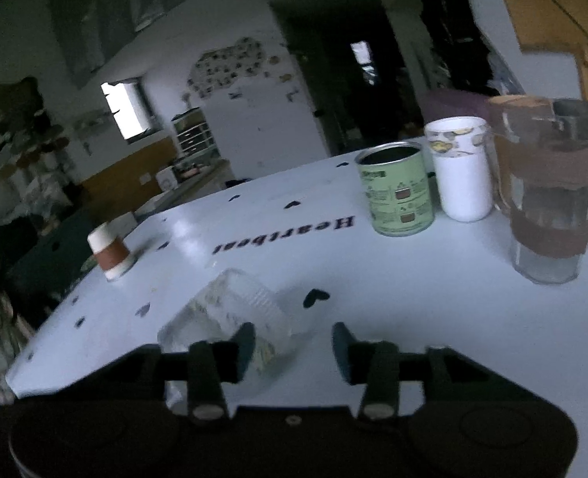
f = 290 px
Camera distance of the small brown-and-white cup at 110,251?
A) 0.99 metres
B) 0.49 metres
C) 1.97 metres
B
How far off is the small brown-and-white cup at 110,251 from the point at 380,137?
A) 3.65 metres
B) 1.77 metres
A
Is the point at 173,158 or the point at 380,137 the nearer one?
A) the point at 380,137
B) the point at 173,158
B
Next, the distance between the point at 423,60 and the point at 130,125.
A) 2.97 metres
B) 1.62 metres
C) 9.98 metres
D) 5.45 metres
A
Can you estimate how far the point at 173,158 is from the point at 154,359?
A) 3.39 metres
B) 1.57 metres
A
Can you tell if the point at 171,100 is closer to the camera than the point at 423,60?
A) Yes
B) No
B
